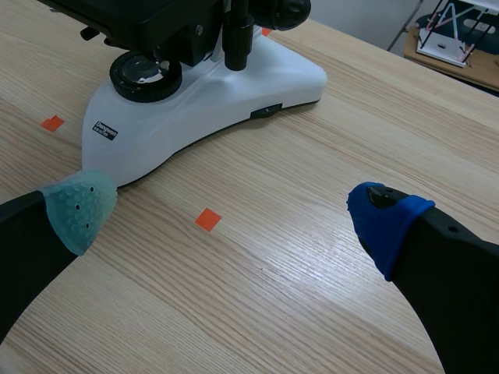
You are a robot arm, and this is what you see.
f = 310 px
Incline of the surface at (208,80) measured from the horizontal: 32 degrees
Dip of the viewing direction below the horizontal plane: 59 degrees
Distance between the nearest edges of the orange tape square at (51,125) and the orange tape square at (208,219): 0.195m
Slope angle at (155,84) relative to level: 15 degrees
